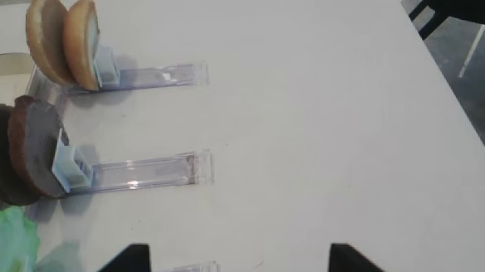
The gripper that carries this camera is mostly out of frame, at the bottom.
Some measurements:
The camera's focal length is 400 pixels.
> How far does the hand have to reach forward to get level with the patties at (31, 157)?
20.9 centimeters
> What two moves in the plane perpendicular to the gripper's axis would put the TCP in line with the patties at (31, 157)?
16.5 centimeters to the left, 3.0 centimeters down
